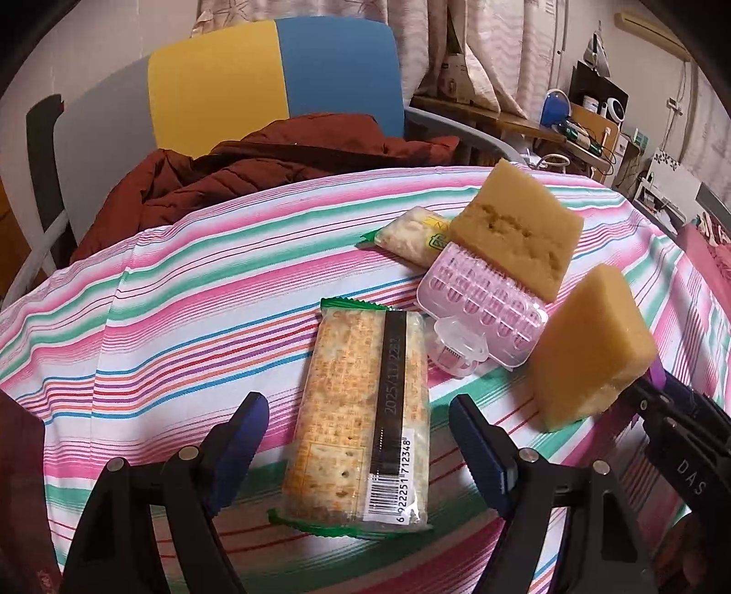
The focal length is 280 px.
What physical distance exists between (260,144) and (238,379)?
1.163ft

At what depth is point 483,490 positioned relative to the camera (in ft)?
0.237

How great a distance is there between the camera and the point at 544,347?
11.7 cm

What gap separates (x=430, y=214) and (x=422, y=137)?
730mm

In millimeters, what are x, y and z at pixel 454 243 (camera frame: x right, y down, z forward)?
(49, -39, 136)

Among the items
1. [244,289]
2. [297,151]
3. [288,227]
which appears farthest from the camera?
[297,151]

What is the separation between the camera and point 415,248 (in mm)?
174

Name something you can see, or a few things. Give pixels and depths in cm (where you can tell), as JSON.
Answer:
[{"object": "desk", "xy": [590, 119]}, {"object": "yellow-and-blue chair", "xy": [274, 82]}, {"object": "pink brush", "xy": [484, 315], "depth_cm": 12.2}, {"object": "yellow sponge", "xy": [516, 229], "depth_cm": 12.5}, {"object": "cracker pack", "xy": [361, 416], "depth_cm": 9.7}, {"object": "clear pink hair clip", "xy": [457, 350]}]

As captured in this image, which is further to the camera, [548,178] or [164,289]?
[548,178]

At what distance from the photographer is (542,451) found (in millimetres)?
101

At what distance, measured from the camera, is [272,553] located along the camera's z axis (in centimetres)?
7.4

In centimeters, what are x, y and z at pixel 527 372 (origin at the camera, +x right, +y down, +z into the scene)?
(9.0, 2.8, 12.9)

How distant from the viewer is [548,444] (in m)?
0.103

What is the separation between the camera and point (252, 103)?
1.752 ft

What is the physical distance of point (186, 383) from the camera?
121 millimetres

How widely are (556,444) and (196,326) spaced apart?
203 millimetres

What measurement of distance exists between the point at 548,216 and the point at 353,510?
0.161m

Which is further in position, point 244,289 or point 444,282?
point 244,289
